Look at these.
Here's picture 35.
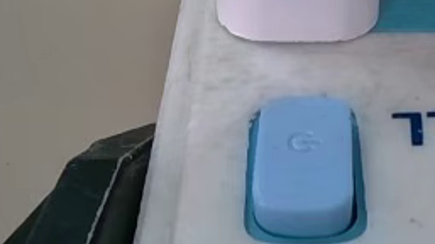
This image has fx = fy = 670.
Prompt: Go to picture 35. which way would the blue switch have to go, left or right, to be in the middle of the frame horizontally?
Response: left

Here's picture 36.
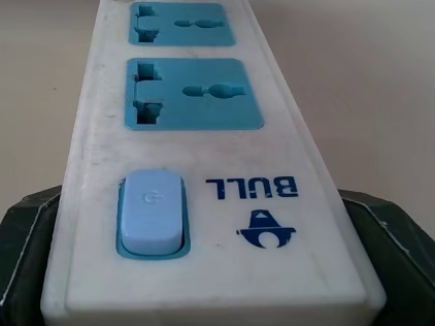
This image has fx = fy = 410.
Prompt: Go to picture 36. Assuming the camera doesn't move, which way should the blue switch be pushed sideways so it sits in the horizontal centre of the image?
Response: right

